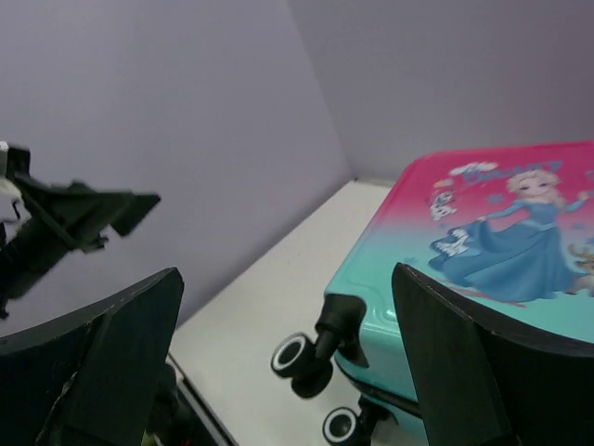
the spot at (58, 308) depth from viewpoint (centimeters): 75
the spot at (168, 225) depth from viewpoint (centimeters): 84
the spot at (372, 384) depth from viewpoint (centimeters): 42
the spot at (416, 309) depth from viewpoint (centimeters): 12
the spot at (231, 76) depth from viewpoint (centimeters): 84
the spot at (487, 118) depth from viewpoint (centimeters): 75
